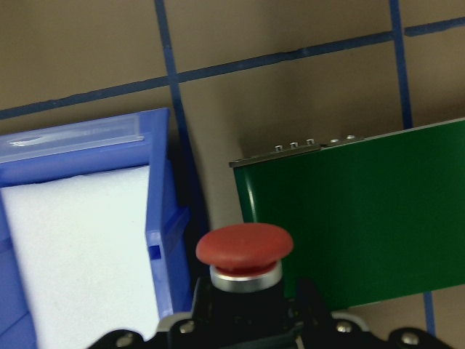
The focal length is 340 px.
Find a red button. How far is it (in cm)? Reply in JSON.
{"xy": [245, 249], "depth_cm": 13.7}
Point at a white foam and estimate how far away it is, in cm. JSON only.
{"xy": [78, 227], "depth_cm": 35.0}
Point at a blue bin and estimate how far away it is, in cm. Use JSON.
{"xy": [131, 139], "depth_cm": 30.3}
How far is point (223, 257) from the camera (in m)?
0.135
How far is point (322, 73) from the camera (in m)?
0.359
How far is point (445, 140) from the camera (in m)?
0.299
